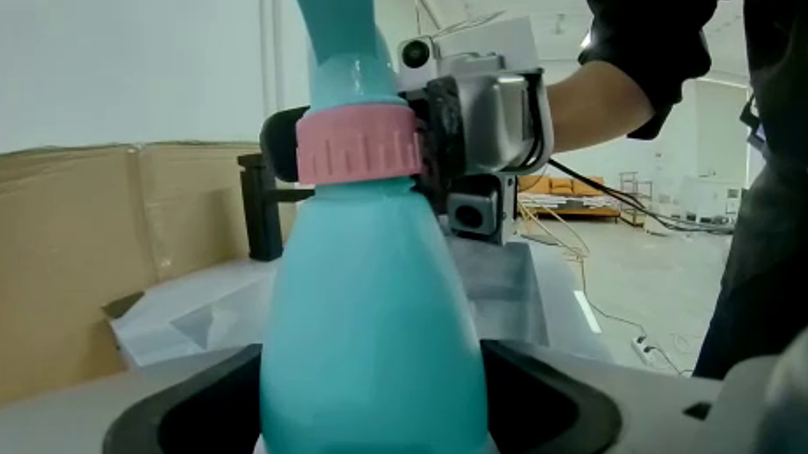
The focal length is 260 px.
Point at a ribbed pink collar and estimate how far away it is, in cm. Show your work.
Location: (358, 146)
Edge pixels: (353, 106), (361, 181)
Apparent size = sqrt((361 - 353)^2 + (181 - 106)^2) = 75 px
Real size ≈ 2.2 cm
Depth = focal length * real size / apparent size = 260 * 2.2 / 75 = 7.6 cm
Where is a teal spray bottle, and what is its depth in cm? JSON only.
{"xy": [372, 367], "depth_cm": 6.3}
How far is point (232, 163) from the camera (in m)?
0.445
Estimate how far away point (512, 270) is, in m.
0.446
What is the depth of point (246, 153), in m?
0.471
